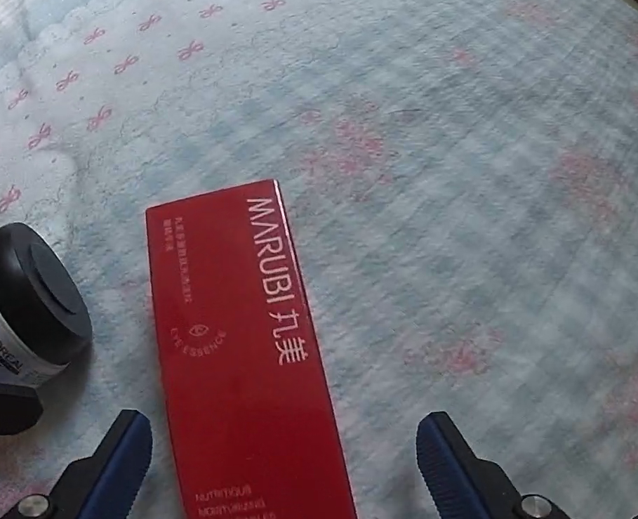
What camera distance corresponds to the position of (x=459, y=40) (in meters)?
0.217

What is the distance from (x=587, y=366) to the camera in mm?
137

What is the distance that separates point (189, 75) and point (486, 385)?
0.192m

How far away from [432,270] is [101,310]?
0.402 feet

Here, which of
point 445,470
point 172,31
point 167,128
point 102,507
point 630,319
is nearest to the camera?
point 102,507

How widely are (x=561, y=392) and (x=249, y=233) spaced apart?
0.397ft

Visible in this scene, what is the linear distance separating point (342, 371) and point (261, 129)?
4.24 inches

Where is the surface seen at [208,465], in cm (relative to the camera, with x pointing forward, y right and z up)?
(9.0, -2.6, -4.8)

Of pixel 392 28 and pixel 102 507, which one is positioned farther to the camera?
pixel 392 28

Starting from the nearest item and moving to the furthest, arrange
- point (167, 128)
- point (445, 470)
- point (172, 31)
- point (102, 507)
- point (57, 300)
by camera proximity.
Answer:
point (102, 507) < point (445, 470) < point (57, 300) < point (167, 128) < point (172, 31)

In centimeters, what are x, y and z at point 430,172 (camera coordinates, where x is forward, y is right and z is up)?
(17.3, 4.6, 3.7)

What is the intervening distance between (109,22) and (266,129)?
15.3 cm

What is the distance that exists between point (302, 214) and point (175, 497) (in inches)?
4.33

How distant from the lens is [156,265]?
11.2 cm

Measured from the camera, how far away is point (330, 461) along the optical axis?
9.1 centimetres

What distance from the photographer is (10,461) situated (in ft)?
0.384

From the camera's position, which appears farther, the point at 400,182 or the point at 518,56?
the point at 518,56

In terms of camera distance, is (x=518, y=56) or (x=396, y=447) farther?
(x=518, y=56)

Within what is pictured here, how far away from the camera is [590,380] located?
0.443 ft

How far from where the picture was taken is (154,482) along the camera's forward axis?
0.118 metres

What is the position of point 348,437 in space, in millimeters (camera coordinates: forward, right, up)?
(127, 10, -55)

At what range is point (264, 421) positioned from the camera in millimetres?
95

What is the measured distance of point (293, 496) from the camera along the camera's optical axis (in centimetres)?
8.7
